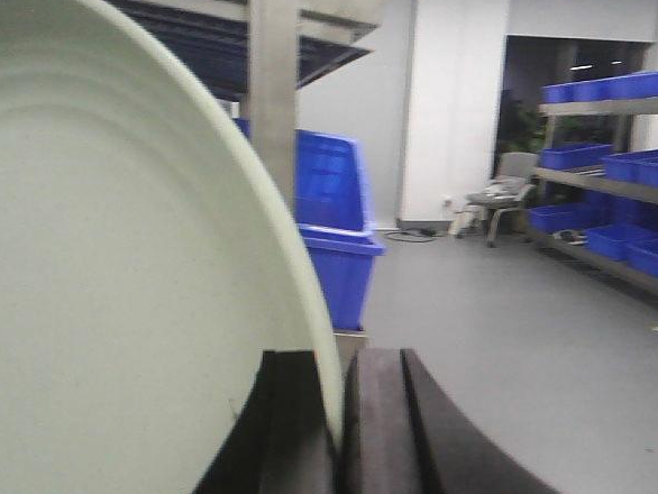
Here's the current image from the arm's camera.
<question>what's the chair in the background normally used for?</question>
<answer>Sitting on</answer>
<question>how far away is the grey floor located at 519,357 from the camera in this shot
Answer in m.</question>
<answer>Around 2.452 m</answer>
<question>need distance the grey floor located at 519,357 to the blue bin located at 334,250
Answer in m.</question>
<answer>Around 1.851 m</answer>
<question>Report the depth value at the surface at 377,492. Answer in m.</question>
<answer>Around 0.075 m</answer>
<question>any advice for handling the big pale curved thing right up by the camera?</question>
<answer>Grip it gently near the rim and move slowly so it doesn't slip or knock into anything.</answer>
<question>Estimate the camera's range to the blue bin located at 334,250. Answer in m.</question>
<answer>Around 0.869 m</answer>
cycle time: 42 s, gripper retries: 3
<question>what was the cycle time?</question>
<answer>The cycle time was 42 s.</answer>
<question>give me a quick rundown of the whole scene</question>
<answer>It's an indoor storage or lab-type space with a grey floor, white walls and shelves of blue containers on the right. A big pale greenish curved object fills the left side close to the camera, with dark gripper fingers at the bottom. There's a chair and some cabling on the floor further back.</answer>
